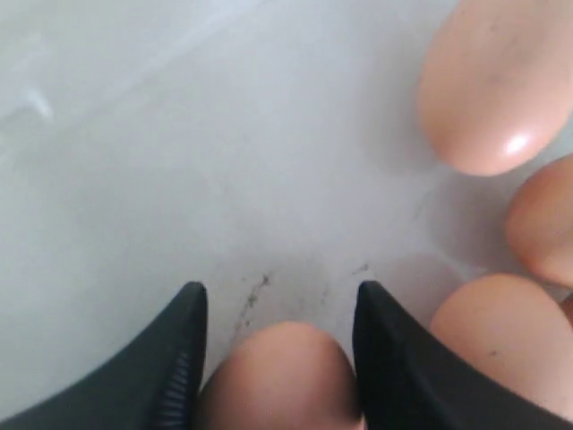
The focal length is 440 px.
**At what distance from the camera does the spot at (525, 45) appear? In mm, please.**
118 mm

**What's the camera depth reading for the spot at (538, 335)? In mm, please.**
124 mm

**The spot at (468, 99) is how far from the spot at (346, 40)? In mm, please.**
52 mm

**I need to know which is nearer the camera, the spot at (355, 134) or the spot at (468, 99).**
the spot at (468, 99)

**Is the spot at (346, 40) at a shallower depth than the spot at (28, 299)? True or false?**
false

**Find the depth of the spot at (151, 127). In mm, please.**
139 mm

